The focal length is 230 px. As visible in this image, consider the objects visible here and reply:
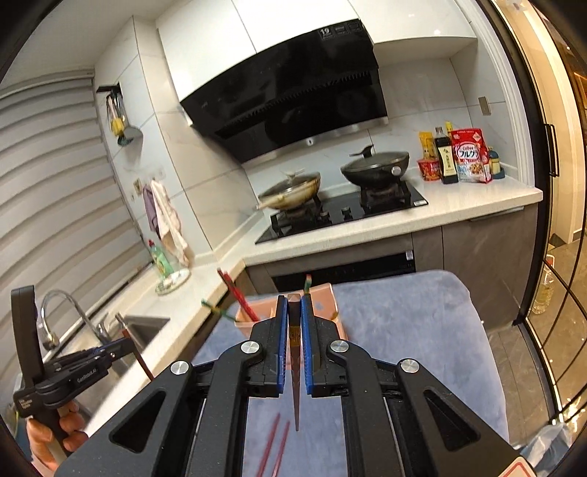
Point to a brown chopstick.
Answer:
(295,385)

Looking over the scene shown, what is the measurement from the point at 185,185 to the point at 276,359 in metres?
0.986

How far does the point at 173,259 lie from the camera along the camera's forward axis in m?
1.077

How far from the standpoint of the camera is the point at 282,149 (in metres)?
1.200

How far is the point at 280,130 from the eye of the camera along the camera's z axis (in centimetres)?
108.8

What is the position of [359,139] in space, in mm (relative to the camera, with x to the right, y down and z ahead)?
(356, -592, 1121)

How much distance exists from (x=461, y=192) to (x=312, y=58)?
2.647 feet

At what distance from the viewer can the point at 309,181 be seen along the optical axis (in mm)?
981

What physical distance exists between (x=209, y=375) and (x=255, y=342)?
0.072 ft

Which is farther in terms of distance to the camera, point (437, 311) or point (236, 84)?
point (236, 84)

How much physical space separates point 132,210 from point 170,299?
60.6 cm

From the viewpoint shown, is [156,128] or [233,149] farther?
[233,149]

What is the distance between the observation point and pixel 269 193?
1.037 m

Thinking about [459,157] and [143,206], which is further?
[143,206]

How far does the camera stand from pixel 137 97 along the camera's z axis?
0.699 m

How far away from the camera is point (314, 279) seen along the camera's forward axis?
92.0 centimetres

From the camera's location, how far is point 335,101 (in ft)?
3.038

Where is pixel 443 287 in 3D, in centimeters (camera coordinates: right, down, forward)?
(35.5, 9.9, 45.7)
